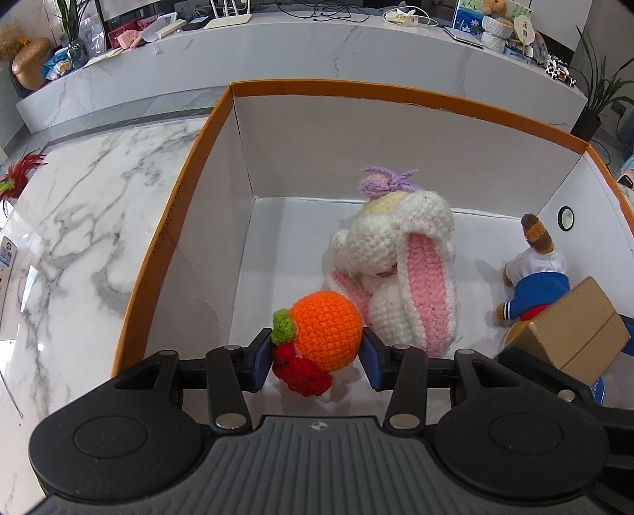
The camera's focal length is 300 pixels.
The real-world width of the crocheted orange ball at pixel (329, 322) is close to 3.2cm.
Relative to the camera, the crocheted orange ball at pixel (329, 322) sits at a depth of 12.9cm.
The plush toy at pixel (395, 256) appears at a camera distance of 16.0cm.
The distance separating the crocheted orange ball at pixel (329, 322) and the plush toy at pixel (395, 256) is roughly 5.8cm.
